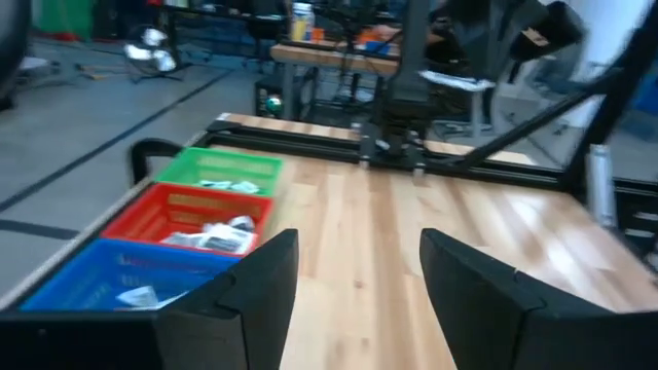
Compute the x-y correction (end-effector frame, no approach) needed to point the gripper at the blue bin seen at <117, 266>.
a) 22.6 centimeters right, then 13.3 centimeters down
b) 22.6 centimeters right, then 13.3 centimeters up
c) 22.6 centimeters left, then 13.3 centimeters down
d) 22.6 centimeters left, then 13.3 centimeters up
Answer:
c)
If the gripper moves 8 centimeters in the direction it points, is it still short of the blue bin seen at <117, 266>, or not?
a) No
b) Yes
Answer:
b)
